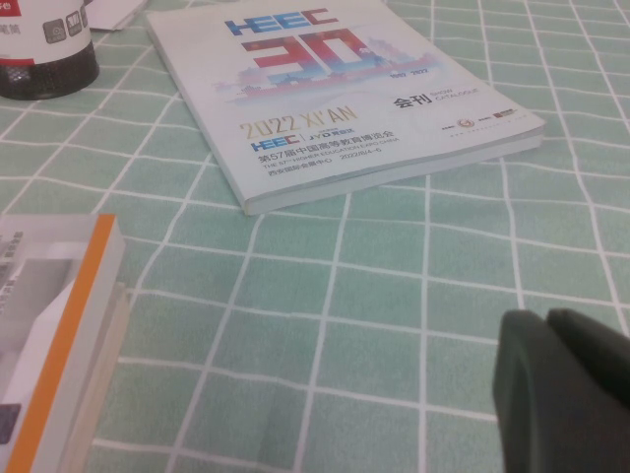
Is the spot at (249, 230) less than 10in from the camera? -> no
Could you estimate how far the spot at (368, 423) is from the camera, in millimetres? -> 244mm
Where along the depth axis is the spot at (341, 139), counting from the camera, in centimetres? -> 38.2cm
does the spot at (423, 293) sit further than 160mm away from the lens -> yes
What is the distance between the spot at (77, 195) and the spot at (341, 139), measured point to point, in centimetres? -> 16.5cm
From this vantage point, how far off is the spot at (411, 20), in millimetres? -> 564mm
